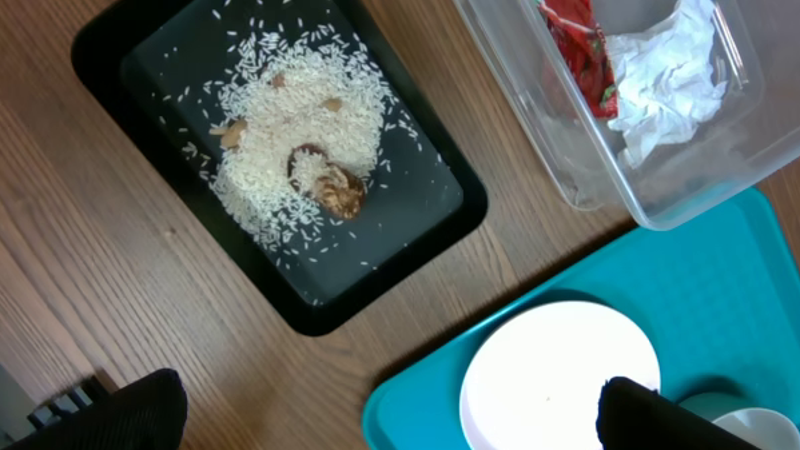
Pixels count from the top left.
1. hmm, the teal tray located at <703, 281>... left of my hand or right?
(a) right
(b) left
a
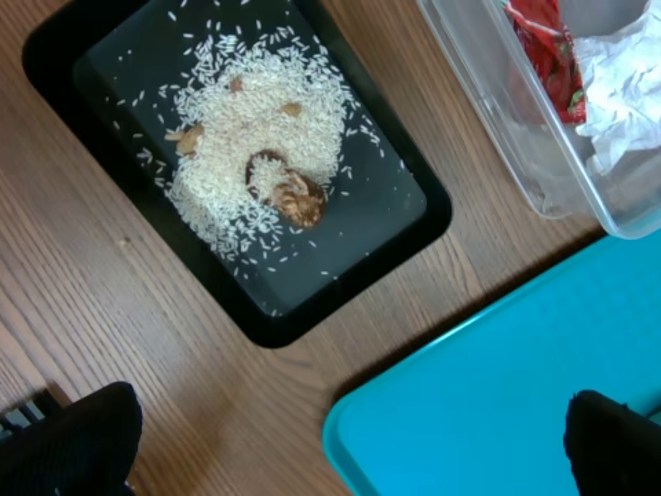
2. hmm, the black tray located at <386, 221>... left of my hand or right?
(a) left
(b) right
b
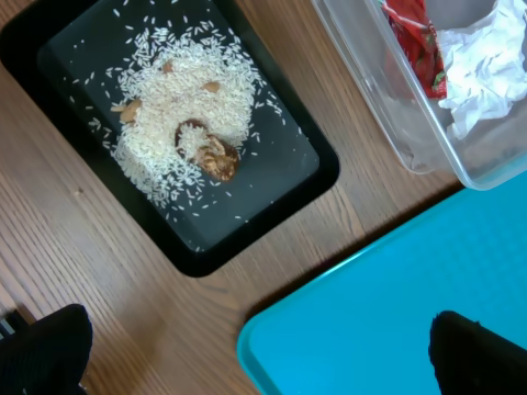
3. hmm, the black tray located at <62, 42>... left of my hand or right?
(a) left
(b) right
a
